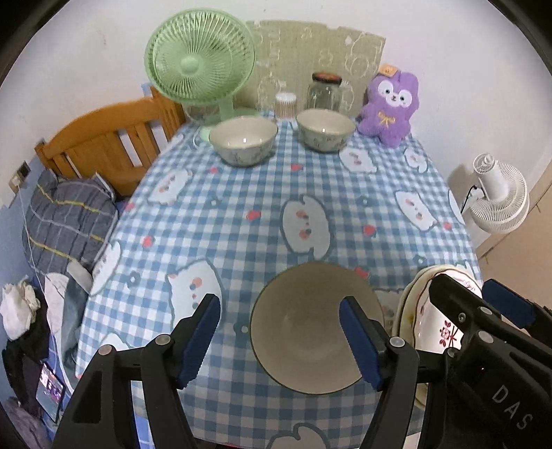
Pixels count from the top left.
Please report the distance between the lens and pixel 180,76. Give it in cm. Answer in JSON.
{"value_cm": 28.8}
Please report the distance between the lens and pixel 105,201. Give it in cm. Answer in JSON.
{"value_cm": 68.7}
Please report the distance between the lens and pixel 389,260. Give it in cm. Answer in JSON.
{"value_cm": 28.8}
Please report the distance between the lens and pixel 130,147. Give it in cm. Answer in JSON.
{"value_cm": 64.7}
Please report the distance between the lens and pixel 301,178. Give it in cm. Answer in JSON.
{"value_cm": 38.9}
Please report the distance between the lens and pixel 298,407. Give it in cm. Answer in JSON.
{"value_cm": 17.6}
